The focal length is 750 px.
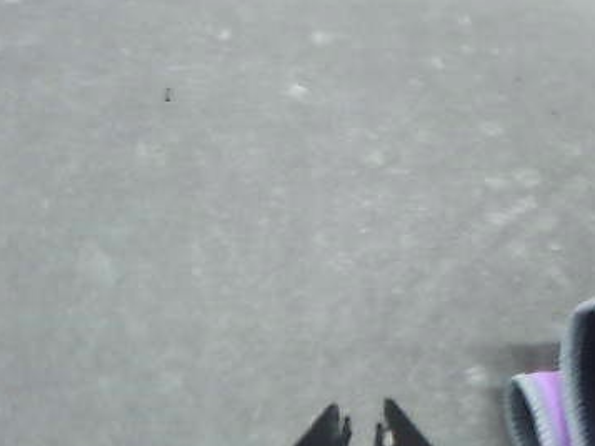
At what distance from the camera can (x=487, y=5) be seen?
60.0cm

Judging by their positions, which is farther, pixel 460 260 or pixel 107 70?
pixel 107 70

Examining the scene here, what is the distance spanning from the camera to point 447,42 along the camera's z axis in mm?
544

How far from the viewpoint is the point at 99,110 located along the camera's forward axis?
44.5 centimetres

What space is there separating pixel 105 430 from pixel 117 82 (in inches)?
10.04

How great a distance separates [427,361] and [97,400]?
129mm

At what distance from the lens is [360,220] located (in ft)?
1.244

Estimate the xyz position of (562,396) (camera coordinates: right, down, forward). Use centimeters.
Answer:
(9.4, 6.2, 26.2)

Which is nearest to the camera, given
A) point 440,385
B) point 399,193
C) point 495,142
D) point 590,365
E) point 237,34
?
point 590,365

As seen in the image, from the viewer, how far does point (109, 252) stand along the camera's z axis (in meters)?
0.353

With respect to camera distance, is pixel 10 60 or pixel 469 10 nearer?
pixel 10 60

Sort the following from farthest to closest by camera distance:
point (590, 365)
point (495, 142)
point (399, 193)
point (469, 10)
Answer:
point (469, 10), point (495, 142), point (399, 193), point (590, 365)

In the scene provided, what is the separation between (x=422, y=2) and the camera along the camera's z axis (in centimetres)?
59.5

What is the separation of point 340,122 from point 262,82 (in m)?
0.064

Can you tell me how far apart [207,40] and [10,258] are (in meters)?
0.235

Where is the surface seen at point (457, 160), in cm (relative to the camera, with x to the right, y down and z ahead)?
(9.1, -3.6, 42.5)

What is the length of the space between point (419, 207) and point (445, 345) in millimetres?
97

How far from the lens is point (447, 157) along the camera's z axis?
428 mm

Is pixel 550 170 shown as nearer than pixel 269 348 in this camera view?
No

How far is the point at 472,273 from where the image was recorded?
352 mm

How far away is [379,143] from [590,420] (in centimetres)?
22.0

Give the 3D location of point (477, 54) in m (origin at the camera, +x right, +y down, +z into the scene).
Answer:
(0.127, -0.120, 0.532)

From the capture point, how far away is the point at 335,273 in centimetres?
34.8
